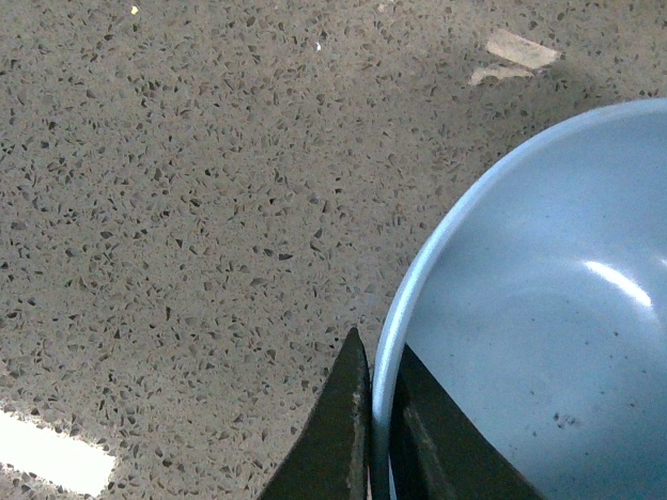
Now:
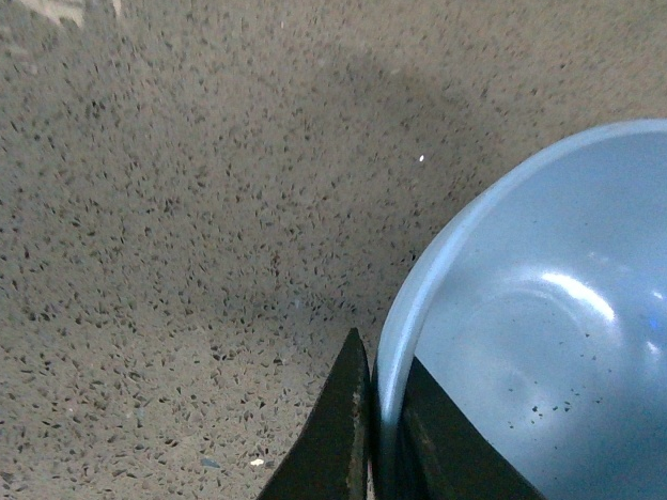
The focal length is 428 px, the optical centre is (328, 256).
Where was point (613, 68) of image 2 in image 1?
out of view
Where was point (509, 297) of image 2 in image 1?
moved
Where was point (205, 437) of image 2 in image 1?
out of view
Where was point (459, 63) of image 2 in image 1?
out of view
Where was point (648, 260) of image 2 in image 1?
out of view
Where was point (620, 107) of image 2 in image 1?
out of view
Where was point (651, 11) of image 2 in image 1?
out of view
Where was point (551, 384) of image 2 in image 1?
moved
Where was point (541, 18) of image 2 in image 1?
out of view
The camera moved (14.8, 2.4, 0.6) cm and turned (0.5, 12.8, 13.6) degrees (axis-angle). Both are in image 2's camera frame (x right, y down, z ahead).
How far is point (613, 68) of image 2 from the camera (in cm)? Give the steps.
In image 1: out of view, so can't triangulate
Depth ≈ 23.0 cm
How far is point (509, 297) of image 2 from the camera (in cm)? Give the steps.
In image 1: it moved, so can't triangulate
Depth ≈ 13.4 cm
